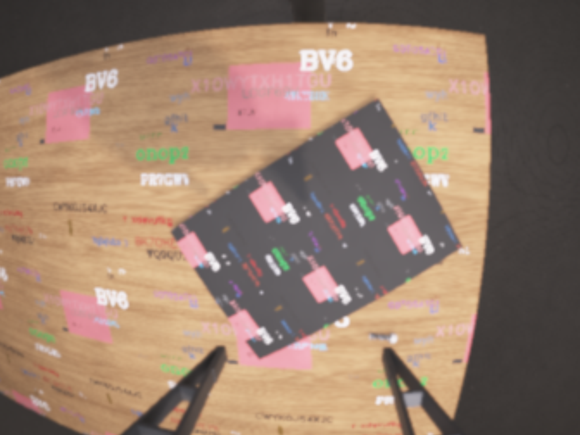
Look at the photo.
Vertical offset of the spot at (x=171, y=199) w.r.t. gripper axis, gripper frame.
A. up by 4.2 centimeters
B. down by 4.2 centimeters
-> A.
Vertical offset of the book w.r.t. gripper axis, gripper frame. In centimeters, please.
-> up by 1.6 centimeters
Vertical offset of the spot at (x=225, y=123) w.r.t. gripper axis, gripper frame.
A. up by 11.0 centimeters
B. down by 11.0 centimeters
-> A.
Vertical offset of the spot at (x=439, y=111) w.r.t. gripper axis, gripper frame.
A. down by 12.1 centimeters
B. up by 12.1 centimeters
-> B.
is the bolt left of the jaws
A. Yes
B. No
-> B.
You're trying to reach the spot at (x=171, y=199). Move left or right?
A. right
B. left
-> B.
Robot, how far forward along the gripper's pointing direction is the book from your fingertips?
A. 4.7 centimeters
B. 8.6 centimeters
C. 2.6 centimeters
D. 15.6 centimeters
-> D.
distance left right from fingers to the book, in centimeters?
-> right by 0.3 centimeters
